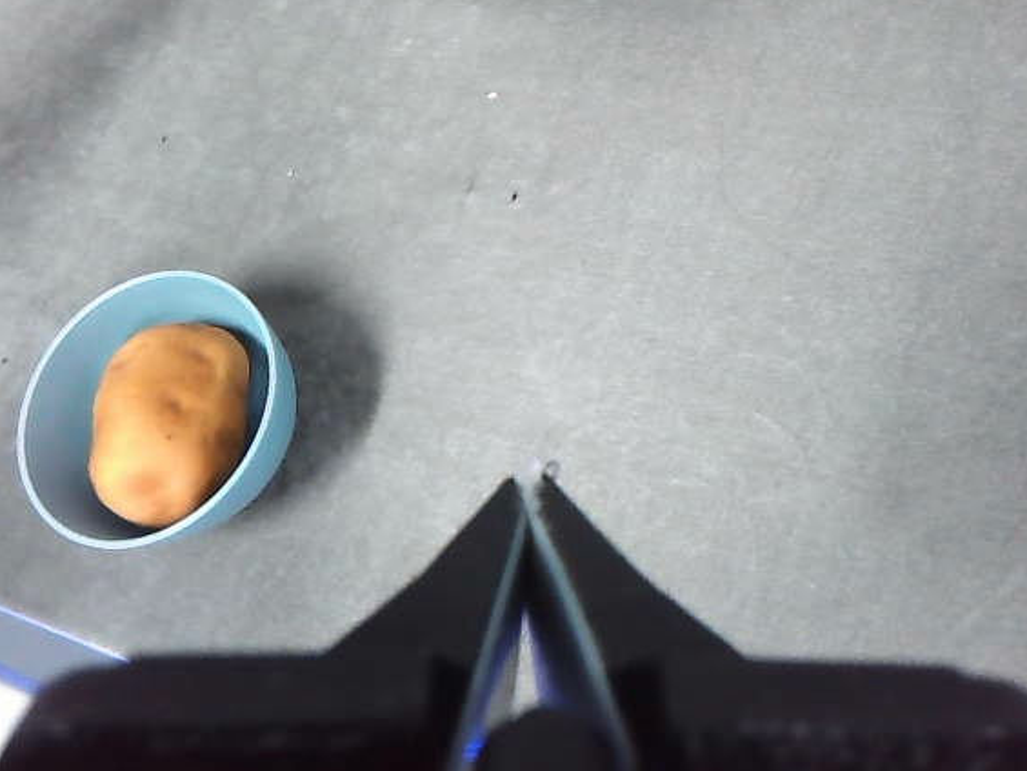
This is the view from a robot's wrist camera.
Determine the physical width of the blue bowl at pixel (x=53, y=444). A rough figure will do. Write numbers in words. twelve centimetres
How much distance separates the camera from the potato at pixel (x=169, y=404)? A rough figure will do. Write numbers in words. thirty-four centimetres
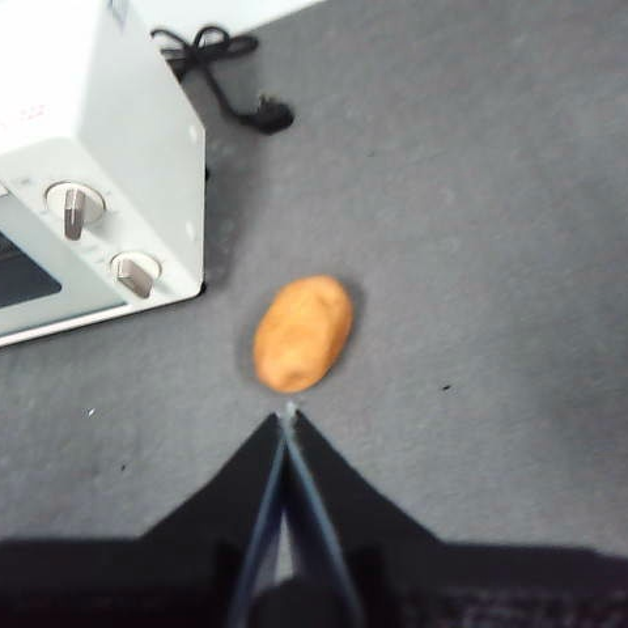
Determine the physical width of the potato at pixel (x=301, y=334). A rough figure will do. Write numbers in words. six centimetres
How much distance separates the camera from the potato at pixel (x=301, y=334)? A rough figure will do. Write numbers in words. forty centimetres
